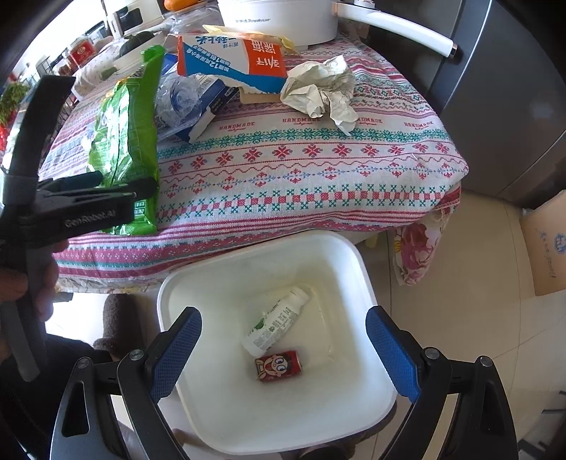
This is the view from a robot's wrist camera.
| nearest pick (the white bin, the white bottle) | white bin |
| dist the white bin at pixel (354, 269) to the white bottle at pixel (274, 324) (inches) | 9.4 |
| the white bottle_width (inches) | 2.1 |
